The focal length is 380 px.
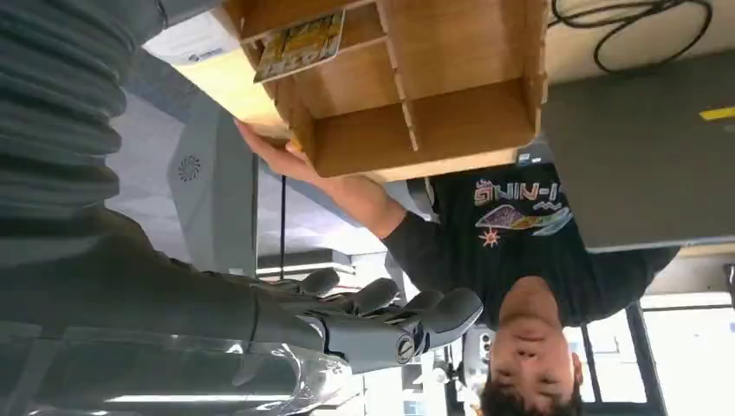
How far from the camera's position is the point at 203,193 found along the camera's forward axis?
1.179m

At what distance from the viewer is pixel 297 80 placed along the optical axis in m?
0.322

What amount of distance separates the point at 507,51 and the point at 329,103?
15.4 centimetres

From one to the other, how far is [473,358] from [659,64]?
161.2 centimetres

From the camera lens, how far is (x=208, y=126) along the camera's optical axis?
1.255m

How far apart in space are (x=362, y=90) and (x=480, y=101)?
0.102 metres

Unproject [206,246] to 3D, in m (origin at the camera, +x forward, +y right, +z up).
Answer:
(1.124, -0.485, -0.107)

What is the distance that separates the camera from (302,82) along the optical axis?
32.4cm

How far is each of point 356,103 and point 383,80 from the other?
0.034 metres

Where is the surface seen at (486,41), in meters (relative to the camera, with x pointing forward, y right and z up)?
(0.288, 0.092, 0.131)

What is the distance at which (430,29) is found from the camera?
281 mm

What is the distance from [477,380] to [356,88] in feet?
5.745

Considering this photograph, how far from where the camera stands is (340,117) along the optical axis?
0.351 m

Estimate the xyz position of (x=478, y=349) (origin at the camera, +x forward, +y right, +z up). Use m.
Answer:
(1.772, 0.521, -0.659)

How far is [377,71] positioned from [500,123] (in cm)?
11.0

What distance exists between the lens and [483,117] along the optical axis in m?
0.313

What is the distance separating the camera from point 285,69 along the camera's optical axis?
0.210 m

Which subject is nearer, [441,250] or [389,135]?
[389,135]

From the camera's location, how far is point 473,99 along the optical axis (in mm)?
320
